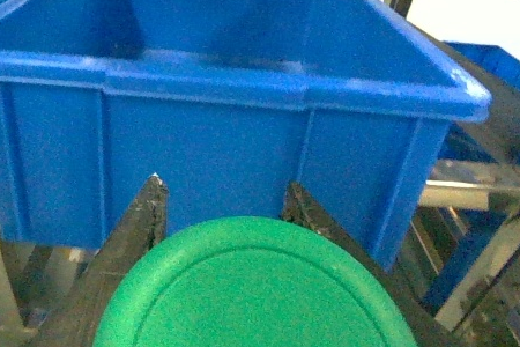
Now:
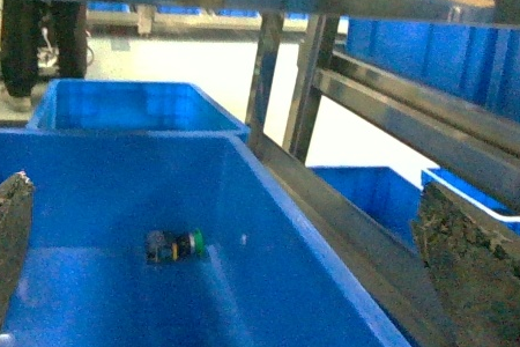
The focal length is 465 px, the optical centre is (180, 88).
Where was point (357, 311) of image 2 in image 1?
[406, 39]
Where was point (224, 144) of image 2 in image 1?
out of view
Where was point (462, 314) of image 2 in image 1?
on the gripper
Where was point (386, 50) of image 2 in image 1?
out of view
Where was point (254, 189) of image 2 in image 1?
out of view
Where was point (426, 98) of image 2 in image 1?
out of view
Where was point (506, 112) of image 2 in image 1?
out of view
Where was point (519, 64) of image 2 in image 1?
out of view
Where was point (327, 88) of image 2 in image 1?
out of view
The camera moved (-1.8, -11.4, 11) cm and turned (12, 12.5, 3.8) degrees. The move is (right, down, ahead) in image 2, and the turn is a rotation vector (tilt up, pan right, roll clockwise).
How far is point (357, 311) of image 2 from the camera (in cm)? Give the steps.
Same point in image 1: (406, 39)
Lens distortion: small
Corrected for the turn = (406, 39) rotated by (-12, -12.5, -3.8) degrees = (290, 127)
Shift in y = 127 - 311 = -184 px
Pixels from centre = 127 - 88 = 39 px
Depth = (focal length · move down - pixels from centre · move ahead) / shift = (465 · (-11.4) - 39 · 11) / (-184) = (-5301 - 429) / (-184) = -5730 / (-184) = 31.1 cm
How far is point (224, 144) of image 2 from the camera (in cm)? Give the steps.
Same point in image 1: out of view, so can't triangulate
Depth by eye ≈ 63.5 cm
